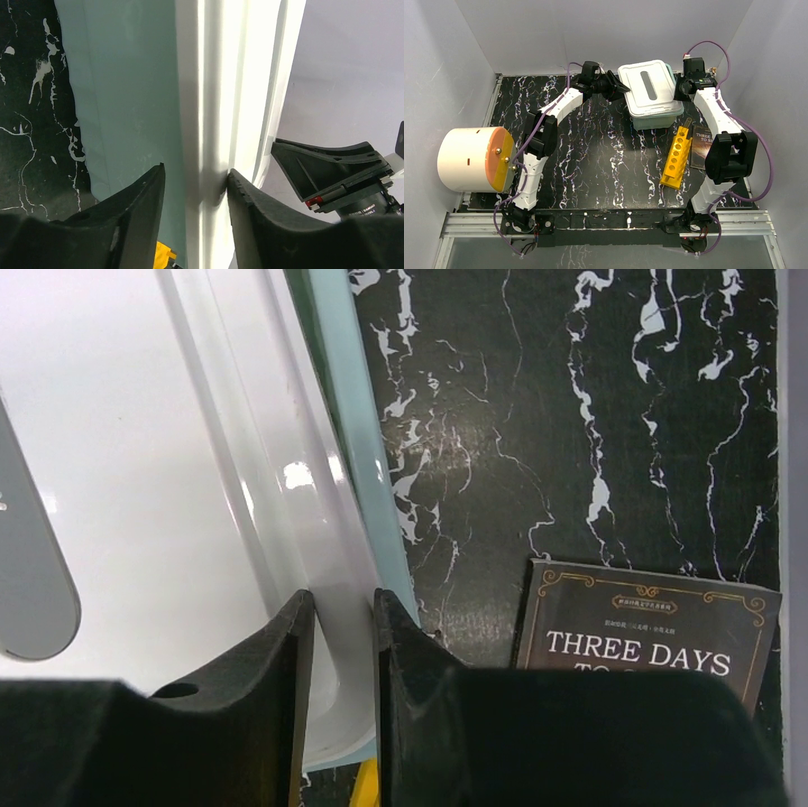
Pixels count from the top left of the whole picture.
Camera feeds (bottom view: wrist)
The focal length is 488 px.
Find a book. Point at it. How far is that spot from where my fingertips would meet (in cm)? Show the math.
Where the fingertips would meet: at (343, 600), depth: about 14.9 cm
Book: at (646, 640), depth: about 30.3 cm
Ahead = object depth - fingertip depth = 30.3 - 14.9 = 15.4 cm
Right of the fingertips: about 18.1 cm
Down from the fingertips: about 4.4 cm
Straight-line distance = sqrt(ahead^2 + right^2 + down^2) = sqrt(15.4^2 + 18.1^2 + 4.4^2) = 24.2 cm
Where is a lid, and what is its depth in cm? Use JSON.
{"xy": [174, 492], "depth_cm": 14.4}
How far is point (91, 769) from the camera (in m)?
0.032
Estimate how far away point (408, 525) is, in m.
0.307
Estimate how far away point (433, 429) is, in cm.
29.9
